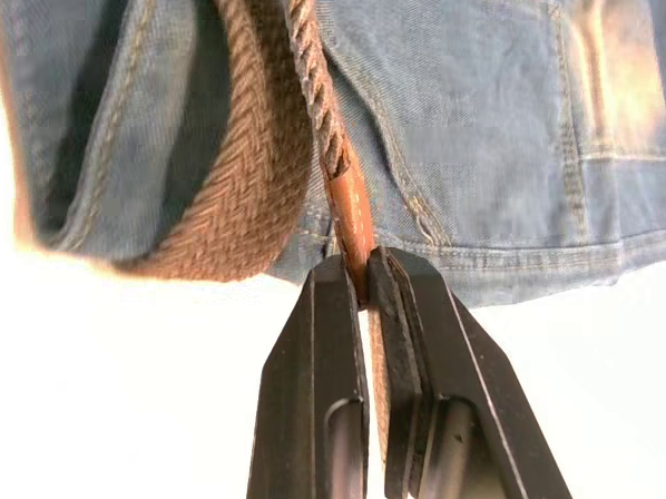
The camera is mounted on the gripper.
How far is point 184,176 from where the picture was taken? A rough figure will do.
13 centimeters

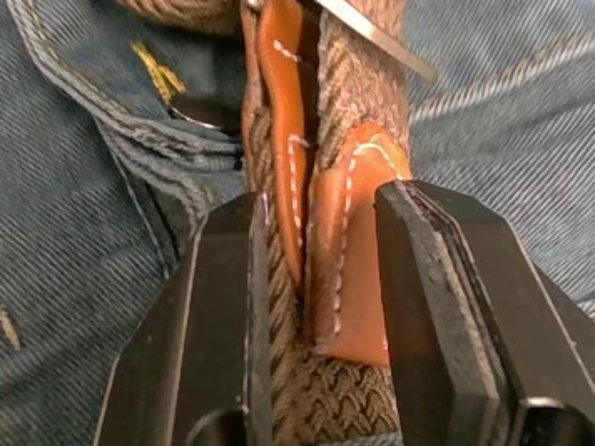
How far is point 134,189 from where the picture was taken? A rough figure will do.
13 centimeters

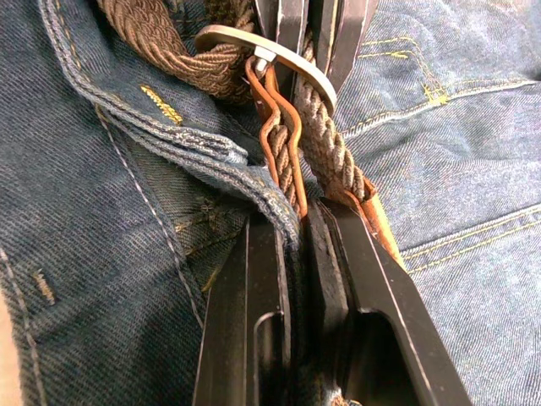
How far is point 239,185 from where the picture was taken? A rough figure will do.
8 centimeters

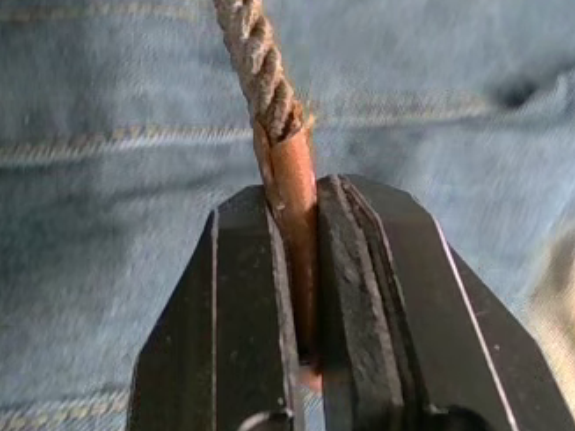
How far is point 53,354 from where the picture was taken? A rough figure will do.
13 centimeters

